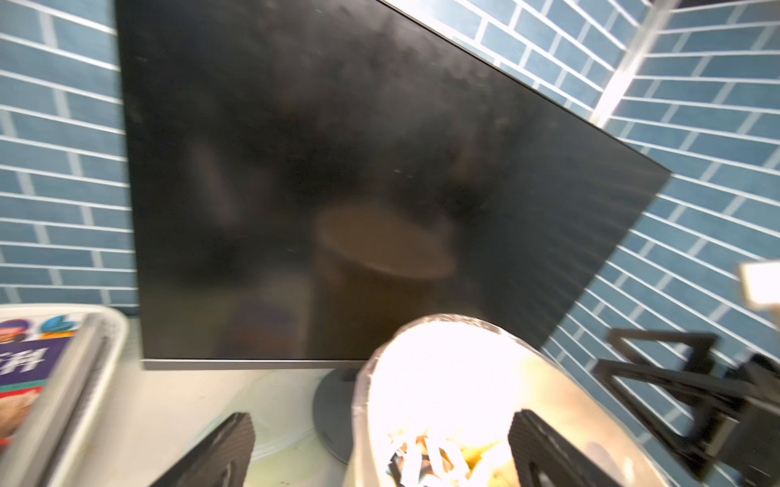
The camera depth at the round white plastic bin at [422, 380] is 321 millimeters.
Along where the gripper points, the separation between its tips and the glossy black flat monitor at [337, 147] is 195 millimeters.
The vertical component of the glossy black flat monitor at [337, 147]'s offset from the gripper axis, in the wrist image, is 62 millimeters up.
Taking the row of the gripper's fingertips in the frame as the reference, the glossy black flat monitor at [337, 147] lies above it.
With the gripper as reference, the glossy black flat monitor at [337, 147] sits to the left.
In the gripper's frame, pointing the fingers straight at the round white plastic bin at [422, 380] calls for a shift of 47 millimeters to the right and 175 millimeters down.
